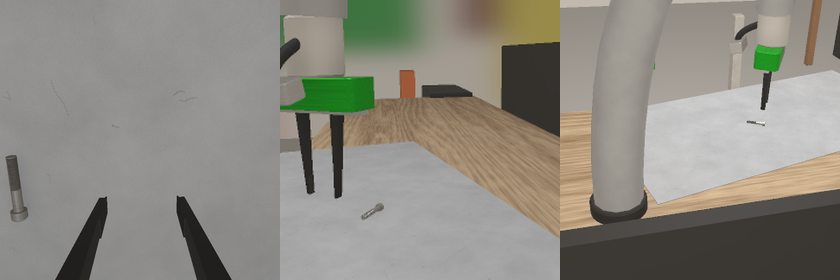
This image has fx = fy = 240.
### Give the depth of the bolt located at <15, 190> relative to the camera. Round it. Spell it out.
Fourteen centimetres.

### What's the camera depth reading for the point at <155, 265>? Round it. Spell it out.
Sixteen centimetres.

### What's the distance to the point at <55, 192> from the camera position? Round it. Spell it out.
Fifteen centimetres.

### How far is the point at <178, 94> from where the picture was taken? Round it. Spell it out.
Thirteen centimetres.

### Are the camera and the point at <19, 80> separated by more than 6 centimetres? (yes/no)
Yes.

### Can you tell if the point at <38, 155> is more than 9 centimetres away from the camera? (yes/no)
Yes.

